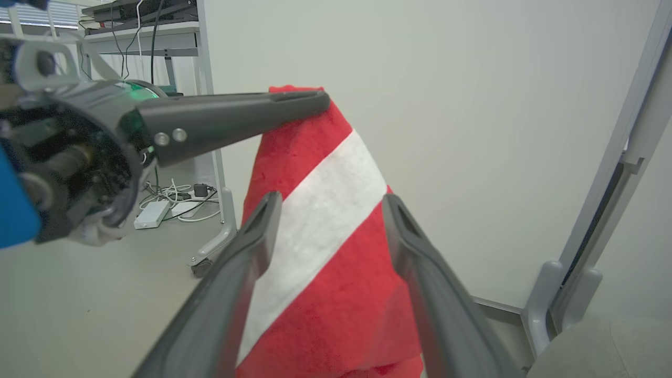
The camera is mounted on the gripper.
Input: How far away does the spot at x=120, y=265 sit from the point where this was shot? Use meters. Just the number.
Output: 0.875
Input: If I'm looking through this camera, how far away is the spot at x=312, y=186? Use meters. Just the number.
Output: 0.124
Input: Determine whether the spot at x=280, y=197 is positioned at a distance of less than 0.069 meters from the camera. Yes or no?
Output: no
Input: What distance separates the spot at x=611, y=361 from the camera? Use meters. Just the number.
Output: 0.280
